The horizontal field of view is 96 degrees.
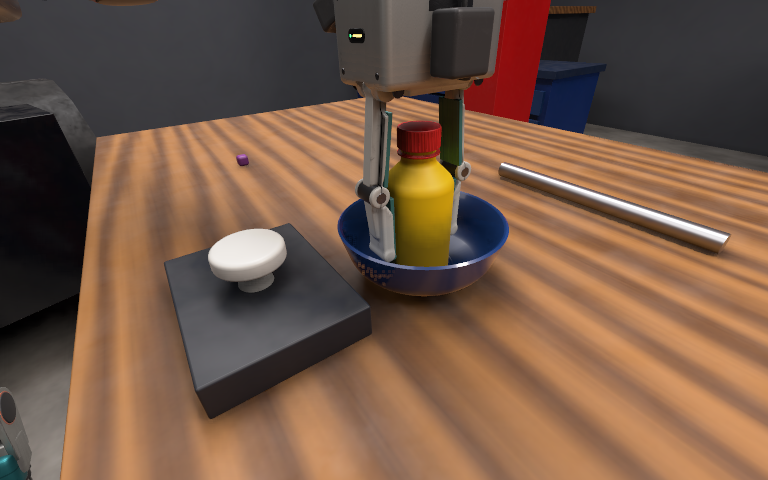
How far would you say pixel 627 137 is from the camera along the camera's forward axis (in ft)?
11.761

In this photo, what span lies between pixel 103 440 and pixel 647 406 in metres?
0.329

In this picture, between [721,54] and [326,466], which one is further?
[721,54]

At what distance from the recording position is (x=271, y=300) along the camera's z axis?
261 millimetres

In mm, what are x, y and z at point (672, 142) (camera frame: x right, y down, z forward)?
(2838, -959, 3399)

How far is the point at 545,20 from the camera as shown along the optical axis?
172.3 cm

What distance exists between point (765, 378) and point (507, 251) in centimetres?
19.7

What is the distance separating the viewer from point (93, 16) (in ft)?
11.225

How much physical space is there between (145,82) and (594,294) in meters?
4.903

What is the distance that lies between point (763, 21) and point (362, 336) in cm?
435.8

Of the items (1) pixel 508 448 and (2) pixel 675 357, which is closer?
(1) pixel 508 448

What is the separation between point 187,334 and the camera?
234 mm

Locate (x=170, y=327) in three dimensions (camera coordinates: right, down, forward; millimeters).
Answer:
(-174, 71, 282)

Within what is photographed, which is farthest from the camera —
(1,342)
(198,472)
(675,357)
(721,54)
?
(721,54)

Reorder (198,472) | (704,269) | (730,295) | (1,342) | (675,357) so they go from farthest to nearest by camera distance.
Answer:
(1,342) > (704,269) > (730,295) > (675,357) > (198,472)

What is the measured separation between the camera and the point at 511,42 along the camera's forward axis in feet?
5.430

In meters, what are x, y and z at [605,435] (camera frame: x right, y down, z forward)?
(0.127, 0.112, 0.199)

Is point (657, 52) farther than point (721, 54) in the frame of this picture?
Yes

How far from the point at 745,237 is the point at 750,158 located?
3847 millimetres

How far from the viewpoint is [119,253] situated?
0.379 metres

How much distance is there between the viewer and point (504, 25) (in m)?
1.588

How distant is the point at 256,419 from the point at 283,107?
203.74 inches

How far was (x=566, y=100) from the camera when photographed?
8.268ft
